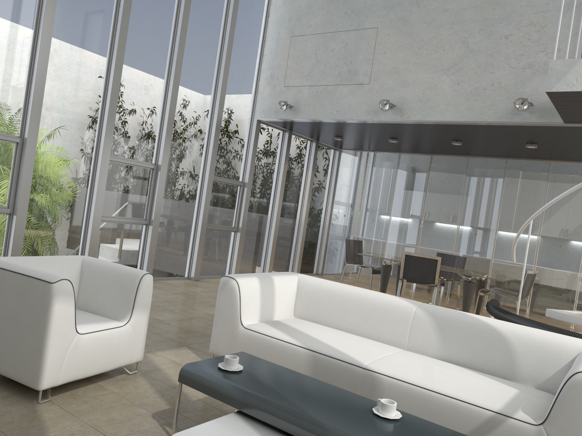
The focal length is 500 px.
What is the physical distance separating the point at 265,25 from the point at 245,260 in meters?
3.98

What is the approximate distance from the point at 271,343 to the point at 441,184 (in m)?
6.63

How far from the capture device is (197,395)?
322 centimetres

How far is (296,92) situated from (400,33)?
1.83 metres

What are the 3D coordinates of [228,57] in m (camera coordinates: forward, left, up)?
(7.65, 0.95, 2.45)

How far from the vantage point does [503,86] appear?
20.1ft

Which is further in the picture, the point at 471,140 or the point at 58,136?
the point at 471,140

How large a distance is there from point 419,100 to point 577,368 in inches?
190

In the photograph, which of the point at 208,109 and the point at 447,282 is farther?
the point at 447,282

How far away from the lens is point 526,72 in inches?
236

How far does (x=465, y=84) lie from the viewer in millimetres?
6392

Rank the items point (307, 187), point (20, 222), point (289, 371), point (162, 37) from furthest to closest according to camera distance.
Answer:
1. point (307, 187)
2. point (162, 37)
3. point (20, 222)
4. point (289, 371)

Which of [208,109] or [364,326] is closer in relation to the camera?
[364,326]

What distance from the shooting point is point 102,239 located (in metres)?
6.42

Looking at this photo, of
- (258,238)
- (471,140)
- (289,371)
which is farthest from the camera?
(258,238)

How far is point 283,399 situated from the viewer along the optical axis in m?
2.31

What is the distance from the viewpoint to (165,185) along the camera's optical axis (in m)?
7.14

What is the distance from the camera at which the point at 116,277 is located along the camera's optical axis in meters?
3.41

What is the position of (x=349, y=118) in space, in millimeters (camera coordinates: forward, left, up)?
(7341, -848, 1453)

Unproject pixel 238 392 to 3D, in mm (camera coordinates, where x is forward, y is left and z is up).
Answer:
(2366, 247, -820)

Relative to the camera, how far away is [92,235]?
6171 millimetres

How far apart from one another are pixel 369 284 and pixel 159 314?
559cm

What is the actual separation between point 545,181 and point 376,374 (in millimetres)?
6598
